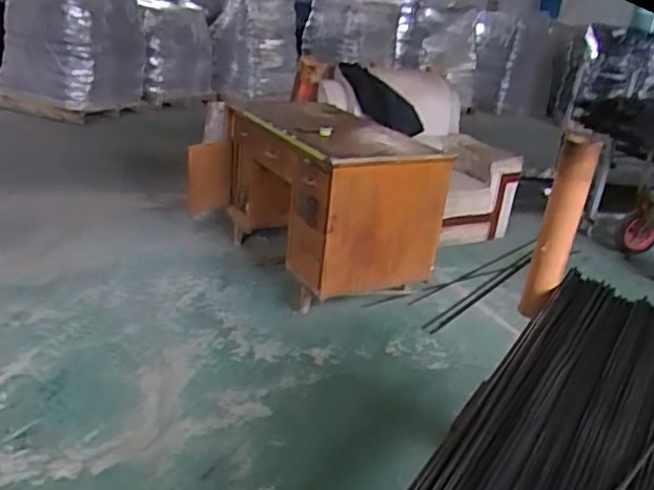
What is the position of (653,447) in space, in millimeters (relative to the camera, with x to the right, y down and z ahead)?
(590, 365, 1117)

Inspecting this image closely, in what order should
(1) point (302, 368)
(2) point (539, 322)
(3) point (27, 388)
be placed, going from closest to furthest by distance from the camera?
(2) point (539, 322)
(3) point (27, 388)
(1) point (302, 368)

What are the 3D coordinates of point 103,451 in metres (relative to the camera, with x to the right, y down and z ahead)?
(-0.677, 0.626, 1.875)

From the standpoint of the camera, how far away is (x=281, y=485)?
185.4 centimetres

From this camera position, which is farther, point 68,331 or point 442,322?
point 442,322

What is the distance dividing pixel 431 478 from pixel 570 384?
0.445 meters

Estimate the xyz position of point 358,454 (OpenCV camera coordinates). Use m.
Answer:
(0.100, 0.679, 2.003)

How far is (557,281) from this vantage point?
5.618 ft

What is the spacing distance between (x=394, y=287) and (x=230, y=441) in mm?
1191

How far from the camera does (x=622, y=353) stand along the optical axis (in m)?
1.427

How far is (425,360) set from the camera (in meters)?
2.630

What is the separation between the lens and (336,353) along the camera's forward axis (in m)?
2.506

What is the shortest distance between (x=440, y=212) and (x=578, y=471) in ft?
6.293

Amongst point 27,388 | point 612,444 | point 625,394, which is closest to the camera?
point 612,444

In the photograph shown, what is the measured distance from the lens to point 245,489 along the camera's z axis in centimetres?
181.0

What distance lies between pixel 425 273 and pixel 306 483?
4.253 ft

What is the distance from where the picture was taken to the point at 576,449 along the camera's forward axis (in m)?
1.096

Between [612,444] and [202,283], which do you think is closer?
[612,444]

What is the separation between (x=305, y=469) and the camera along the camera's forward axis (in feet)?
6.266

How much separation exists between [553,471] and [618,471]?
0.113 meters

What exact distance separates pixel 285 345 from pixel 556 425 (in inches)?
59.49

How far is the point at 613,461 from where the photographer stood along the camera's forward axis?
1074 millimetres
